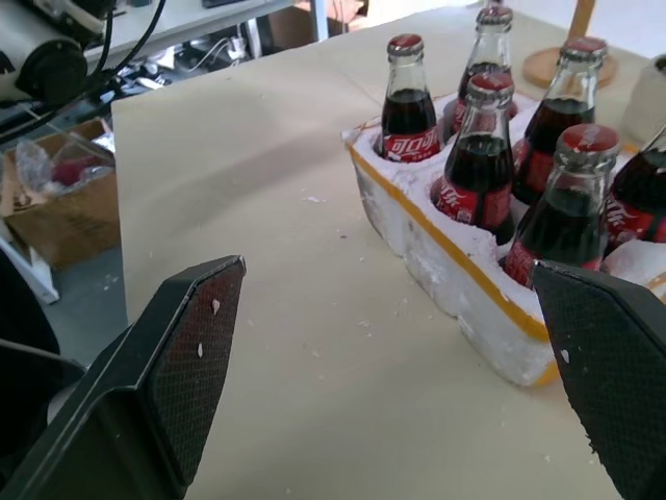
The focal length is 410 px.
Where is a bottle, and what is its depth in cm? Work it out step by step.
Position in the image: (475, 195)
Edge pixels: (475, 75), (475, 224)
Apparent size = 224 − 75 = 149 px
Real size ≈ 10.2 cm
Depth = focal length × real size / apparent size = 410 × 10.2 / 149 = 28.1 cm
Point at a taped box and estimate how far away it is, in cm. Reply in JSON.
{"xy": [452, 257], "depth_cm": 28.7}
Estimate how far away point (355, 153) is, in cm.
38.0
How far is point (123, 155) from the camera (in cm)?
61.5
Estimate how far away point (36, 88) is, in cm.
32.8
